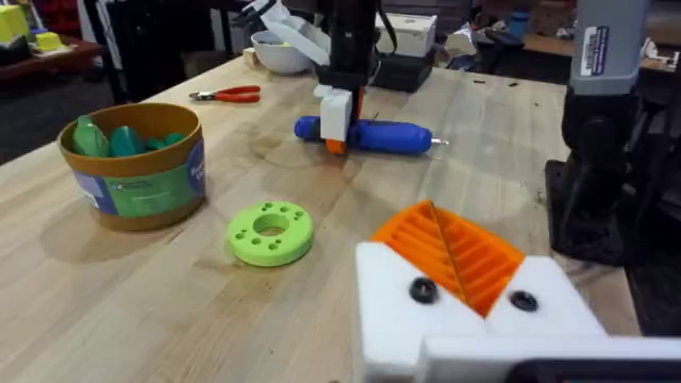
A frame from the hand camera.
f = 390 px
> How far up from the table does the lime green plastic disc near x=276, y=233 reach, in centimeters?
2.2
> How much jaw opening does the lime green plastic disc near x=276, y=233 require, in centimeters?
8.6
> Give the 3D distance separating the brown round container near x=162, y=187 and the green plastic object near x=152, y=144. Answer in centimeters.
6.8
